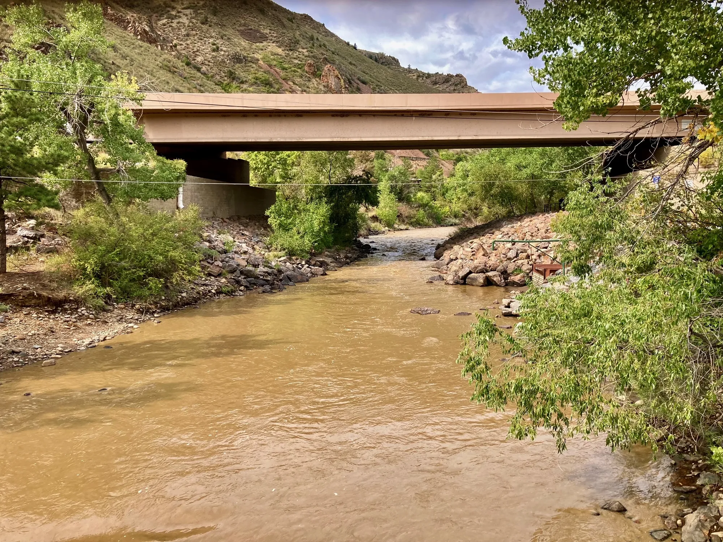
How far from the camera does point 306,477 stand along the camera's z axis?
759cm

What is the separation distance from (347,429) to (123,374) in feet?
19.2

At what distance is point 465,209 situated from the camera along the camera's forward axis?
43031mm

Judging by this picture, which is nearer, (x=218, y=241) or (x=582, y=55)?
(x=582, y=55)

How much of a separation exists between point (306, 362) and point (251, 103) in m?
16.7

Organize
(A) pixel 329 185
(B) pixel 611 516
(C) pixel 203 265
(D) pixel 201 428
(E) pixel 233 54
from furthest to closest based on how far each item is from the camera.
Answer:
(E) pixel 233 54, (A) pixel 329 185, (C) pixel 203 265, (D) pixel 201 428, (B) pixel 611 516

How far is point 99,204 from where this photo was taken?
1814 centimetres

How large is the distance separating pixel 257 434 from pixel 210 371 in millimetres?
3808

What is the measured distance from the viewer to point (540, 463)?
7.84 meters

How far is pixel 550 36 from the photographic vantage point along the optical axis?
7348 millimetres

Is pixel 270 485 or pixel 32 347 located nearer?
pixel 270 485

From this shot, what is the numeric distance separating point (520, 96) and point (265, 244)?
15.5m

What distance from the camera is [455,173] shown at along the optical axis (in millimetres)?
56844

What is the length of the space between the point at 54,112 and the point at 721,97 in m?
18.5

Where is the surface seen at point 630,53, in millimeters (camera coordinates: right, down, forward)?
(3422, -2769, 6797)

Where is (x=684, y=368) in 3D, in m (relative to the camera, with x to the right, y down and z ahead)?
(3.25, 0.98, 5.38)

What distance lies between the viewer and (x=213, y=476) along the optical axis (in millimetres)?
7617

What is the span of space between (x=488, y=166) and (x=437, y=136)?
14.7 m

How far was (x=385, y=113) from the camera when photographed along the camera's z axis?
26.8 meters

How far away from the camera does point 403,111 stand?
1041 inches

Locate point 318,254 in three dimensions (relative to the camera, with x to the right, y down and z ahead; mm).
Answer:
(-2709, -1054, 33531)

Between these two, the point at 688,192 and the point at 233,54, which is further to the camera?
the point at 233,54

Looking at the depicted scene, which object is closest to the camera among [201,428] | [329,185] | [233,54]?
[201,428]
